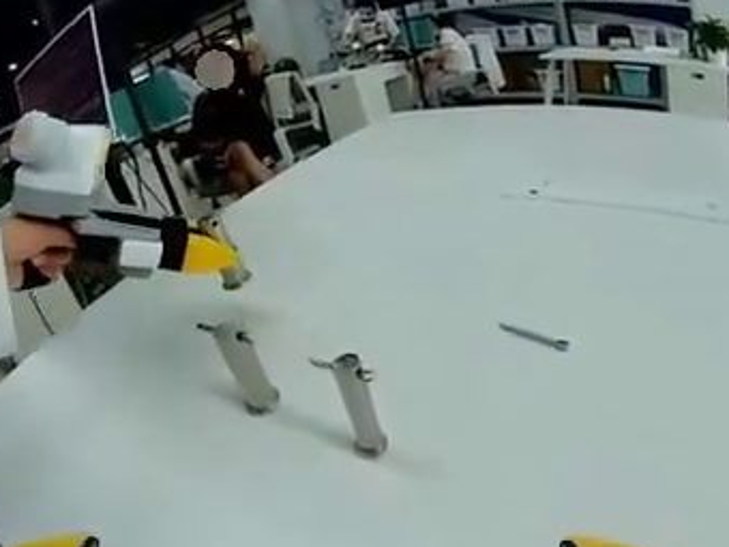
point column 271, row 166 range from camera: 2.4 metres.
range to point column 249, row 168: 2.1 metres.
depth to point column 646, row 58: 2.2 metres.
